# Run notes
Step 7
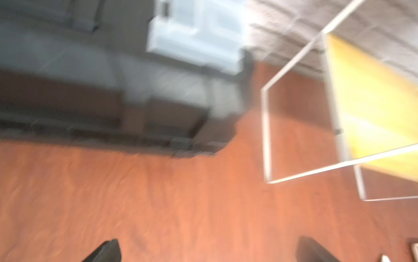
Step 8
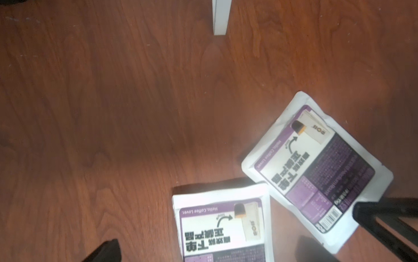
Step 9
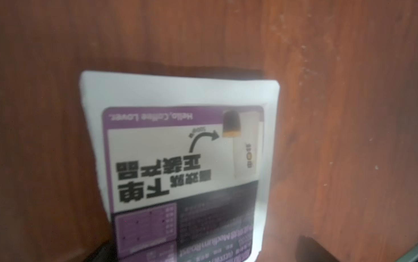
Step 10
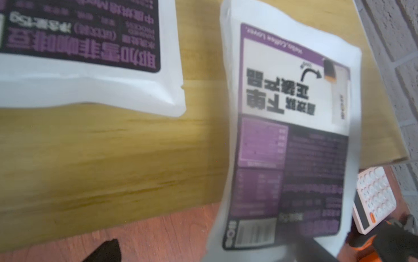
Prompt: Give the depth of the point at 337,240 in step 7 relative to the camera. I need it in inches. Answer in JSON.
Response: {"result_in": 14.9}

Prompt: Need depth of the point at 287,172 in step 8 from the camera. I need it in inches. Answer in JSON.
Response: {"result_in": 7.5}

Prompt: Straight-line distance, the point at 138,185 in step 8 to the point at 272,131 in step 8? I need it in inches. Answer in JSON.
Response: {"result_in": 5.7}

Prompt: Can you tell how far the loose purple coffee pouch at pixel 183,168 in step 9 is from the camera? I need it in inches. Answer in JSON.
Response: {"result_in": 3.5}

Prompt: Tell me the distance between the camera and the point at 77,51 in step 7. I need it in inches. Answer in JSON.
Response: {"result_in": 5.0}

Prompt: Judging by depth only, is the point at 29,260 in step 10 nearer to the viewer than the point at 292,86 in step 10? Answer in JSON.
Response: {"result": false}

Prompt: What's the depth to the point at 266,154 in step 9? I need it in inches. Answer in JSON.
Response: {"result_in": 4.6}

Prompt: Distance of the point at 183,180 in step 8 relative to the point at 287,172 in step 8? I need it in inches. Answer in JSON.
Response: {"result_in": 4.2}

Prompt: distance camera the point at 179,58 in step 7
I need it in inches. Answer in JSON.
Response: {"result_in": 5.9}

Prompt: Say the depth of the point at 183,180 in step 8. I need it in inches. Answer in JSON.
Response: {"result_in": 7.6}

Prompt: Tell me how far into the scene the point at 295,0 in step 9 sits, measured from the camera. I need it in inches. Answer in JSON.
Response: {"result_in": 4.3}

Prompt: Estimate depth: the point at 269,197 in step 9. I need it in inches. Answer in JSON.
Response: {"result_in": 5.1}

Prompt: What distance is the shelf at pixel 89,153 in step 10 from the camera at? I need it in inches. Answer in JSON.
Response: {"result_in": 3.1}

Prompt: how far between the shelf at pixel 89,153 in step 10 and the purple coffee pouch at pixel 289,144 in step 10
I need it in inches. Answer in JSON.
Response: {"result_in": 3.6}

